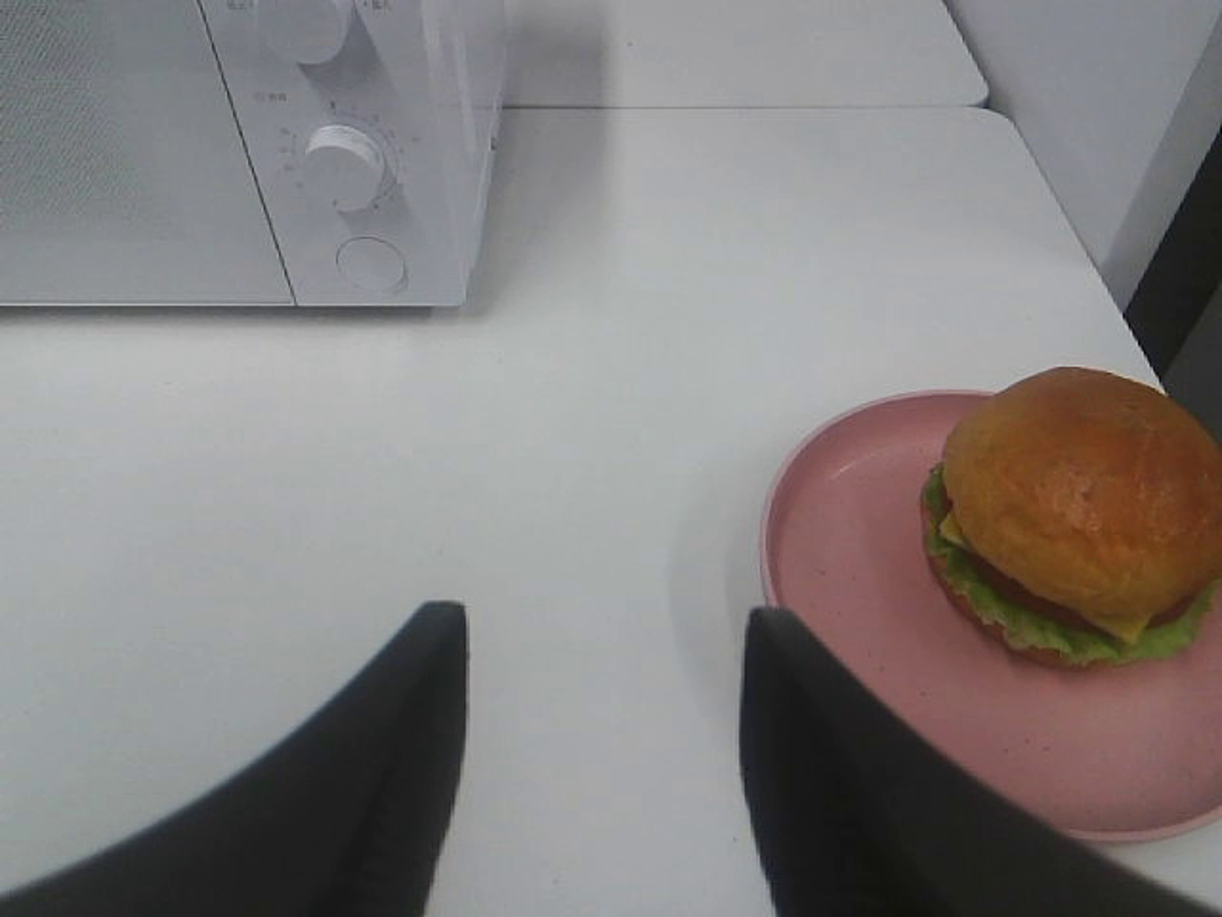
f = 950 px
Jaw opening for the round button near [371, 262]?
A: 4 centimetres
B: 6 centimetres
A
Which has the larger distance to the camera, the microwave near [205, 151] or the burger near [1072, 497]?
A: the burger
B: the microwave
B
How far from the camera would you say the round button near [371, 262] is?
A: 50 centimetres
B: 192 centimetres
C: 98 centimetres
A
